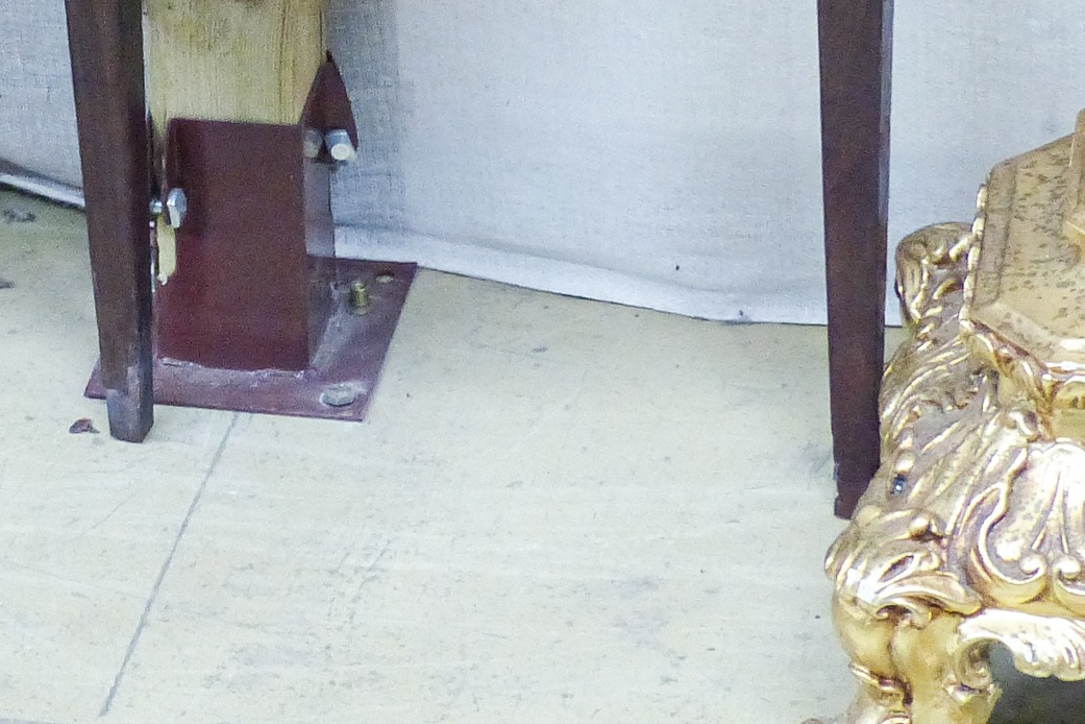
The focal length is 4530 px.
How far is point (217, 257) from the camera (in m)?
2.493
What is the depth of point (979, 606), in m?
2.096
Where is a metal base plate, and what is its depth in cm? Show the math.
Pixel: (323, 376)
Edge pixels: (89, 396), (400, 315)
Span in pixels = √((400 - 89)² + (396 - 315)²) = 321 px
True span ≈ 17.8 cm
Depth = focal length × true span / span in pixels = 4530 × 17.8 / 321 = 251.2 cm
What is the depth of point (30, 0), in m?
2.657
